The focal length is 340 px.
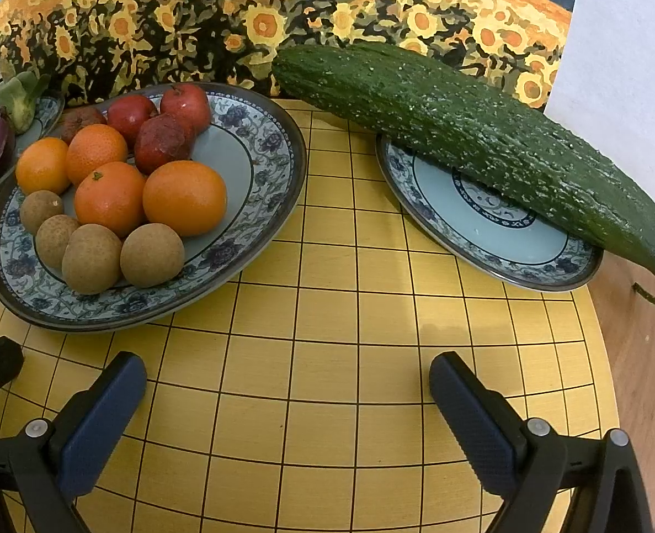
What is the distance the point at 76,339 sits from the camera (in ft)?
0.351

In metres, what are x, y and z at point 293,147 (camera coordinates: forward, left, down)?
(0.155, 0.016, -0.057)

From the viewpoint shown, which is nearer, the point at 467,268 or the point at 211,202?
the point at 211,202

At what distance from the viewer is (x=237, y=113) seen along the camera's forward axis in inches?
7.13

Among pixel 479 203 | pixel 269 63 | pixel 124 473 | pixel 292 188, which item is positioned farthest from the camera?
pixel 269 63

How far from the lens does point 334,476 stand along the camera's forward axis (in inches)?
3.71

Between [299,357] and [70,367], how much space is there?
92mm

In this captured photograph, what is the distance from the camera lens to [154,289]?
0.113m

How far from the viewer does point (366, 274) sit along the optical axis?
140 mm

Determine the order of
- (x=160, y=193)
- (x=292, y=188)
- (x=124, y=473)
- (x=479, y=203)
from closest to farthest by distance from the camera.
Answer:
(x=124, y=473)
(x=160, y=193)
(x=292, y=188)
(x=479, y=203)

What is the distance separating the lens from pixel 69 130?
0.134 m

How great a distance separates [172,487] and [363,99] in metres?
0.175

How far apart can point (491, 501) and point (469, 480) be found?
1.4 cm

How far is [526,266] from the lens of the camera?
0.144m

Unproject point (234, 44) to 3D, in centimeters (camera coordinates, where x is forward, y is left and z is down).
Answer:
(19.0, 6.0, -15.3)

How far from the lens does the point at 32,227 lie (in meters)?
0.113

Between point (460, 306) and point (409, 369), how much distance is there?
0.037 m

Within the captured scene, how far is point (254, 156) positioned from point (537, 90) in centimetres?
21.8

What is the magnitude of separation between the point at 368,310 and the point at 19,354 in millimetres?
148

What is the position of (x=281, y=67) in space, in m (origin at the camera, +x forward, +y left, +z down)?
(0.158, 0.022, -0.106)

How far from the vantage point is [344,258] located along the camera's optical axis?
0.471 feet

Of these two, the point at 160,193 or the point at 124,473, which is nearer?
the point at 124,473

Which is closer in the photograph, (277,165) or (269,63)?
(277,165)
